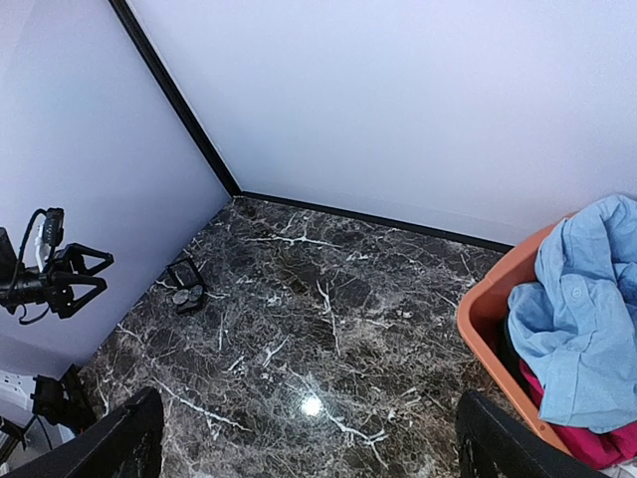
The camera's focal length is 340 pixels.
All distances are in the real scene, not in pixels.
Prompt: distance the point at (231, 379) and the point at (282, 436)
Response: 0.151 m

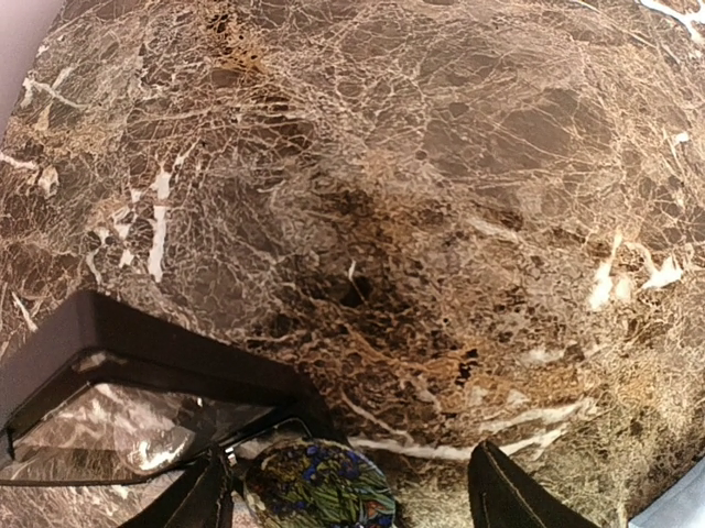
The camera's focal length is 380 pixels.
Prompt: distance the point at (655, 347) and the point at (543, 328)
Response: 0.048 m

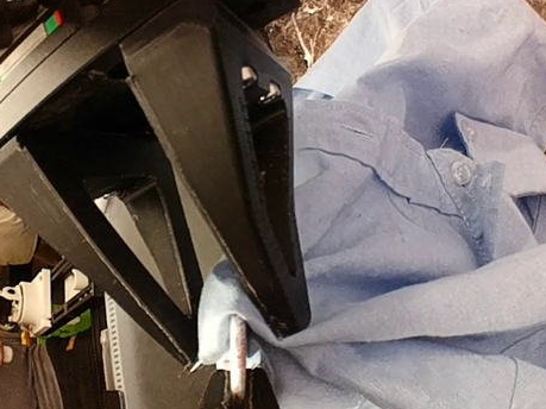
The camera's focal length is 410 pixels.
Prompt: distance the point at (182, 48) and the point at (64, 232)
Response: 0.054 m

